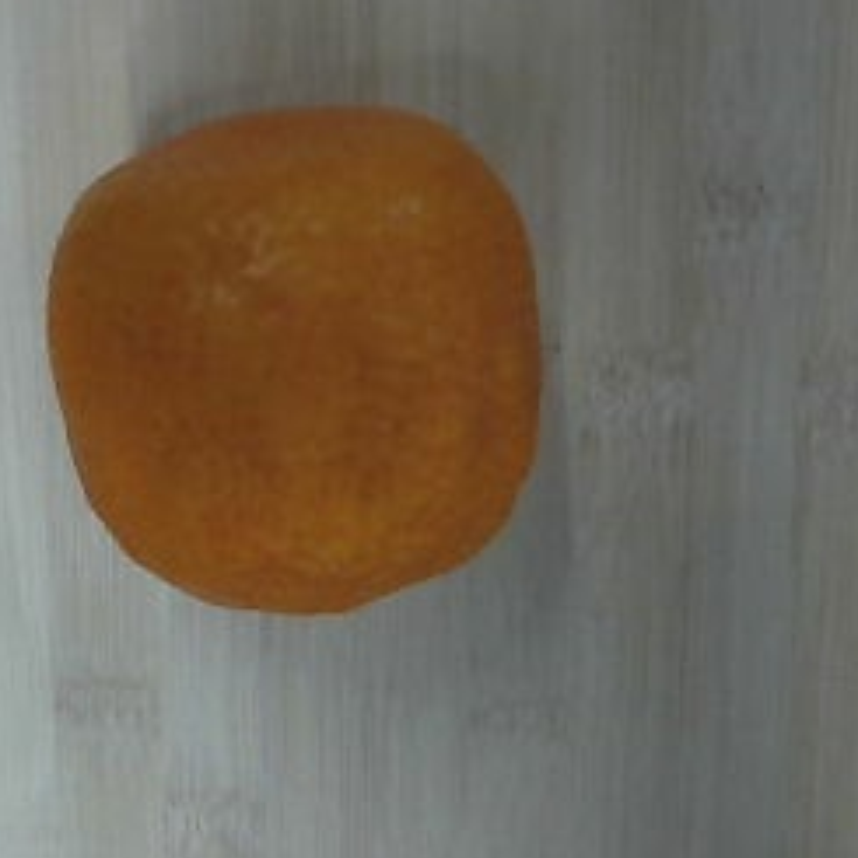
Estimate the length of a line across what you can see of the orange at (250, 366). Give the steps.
Actual span ≈ 6.8 cm
Edges: (59, 384), (540, 340)
Span in the image = sqrt((540 - 59)^2 + (384 - 340)^2) = 483 px
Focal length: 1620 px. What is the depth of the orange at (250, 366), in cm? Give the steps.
Depth = focal length * actual span / span in the image = 1620 * 6.8 / 483 = 22.8 cm
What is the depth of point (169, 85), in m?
0.27
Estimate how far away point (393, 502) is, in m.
0.22
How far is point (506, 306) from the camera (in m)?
0.22
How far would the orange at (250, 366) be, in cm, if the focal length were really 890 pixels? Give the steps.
Depth = focal length * actual span / span in the image = 890 * 6.8 / 483 = 12.5 cm
